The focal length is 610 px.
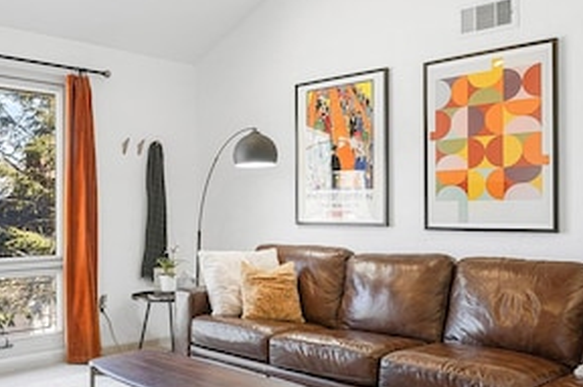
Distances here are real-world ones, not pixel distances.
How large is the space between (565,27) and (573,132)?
22.7 inches

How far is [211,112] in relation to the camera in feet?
17.9

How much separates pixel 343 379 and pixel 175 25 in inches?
124

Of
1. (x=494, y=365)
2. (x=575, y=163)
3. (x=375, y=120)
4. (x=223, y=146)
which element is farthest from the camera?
(x=223, y=146)

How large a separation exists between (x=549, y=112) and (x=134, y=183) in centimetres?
306

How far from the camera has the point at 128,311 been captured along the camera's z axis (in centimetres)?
500

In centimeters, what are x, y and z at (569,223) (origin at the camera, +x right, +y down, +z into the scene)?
(146, 17, 367)

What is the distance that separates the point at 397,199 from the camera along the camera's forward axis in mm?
4290

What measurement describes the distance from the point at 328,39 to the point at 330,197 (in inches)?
45.9

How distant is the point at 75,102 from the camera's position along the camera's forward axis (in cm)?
457

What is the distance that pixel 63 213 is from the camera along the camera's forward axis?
4582 millimetres

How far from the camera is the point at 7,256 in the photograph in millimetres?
4300

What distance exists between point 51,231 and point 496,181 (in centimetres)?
317

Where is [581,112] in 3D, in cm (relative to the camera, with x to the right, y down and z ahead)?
(150, -43, 363)

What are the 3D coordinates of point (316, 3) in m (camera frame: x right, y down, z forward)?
(0.15, -1.42, 4.73)

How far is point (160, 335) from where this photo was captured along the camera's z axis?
17.3 feet

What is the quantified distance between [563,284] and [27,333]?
11.6 feet

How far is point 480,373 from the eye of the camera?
9.58ft

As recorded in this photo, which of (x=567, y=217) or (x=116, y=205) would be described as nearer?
(x=567, y=217)

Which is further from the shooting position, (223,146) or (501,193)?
(223,146)

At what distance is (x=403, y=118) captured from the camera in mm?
4272

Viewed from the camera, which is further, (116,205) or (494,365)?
(116,205)

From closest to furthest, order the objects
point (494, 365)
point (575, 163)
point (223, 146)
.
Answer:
point (494, 365) < point (575, 163) < point (223, 146)
